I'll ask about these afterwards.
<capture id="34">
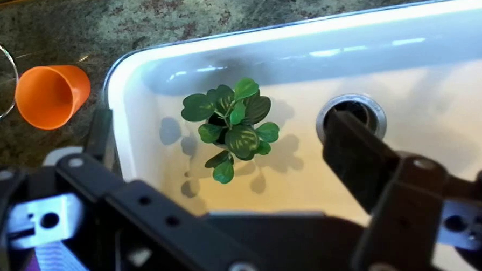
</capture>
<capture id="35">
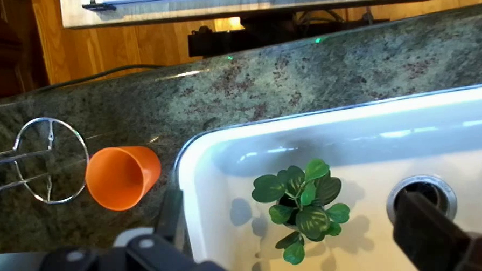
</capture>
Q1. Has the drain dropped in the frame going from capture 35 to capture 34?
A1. No

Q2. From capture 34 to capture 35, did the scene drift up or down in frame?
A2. Down

